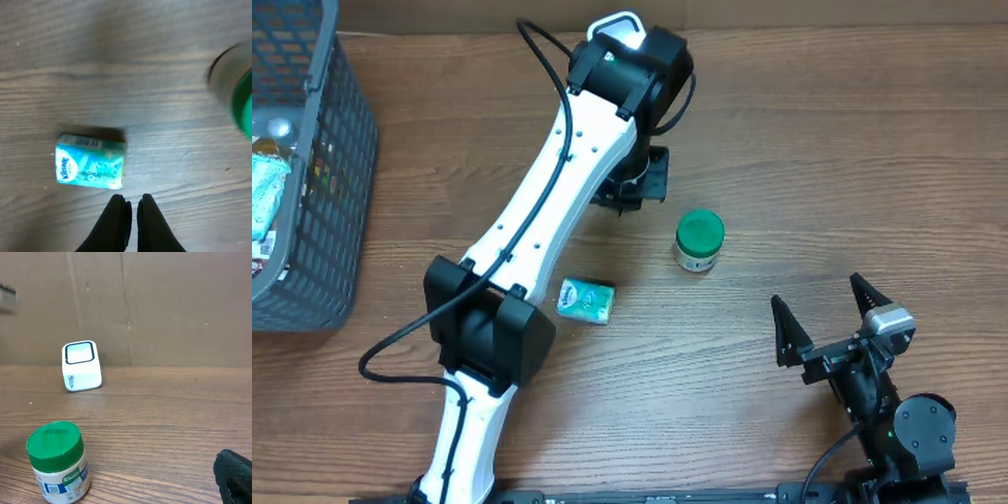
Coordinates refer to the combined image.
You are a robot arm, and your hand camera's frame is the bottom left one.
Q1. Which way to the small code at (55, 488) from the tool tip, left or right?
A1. left

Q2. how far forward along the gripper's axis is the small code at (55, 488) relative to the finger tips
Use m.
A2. about 0.109 m

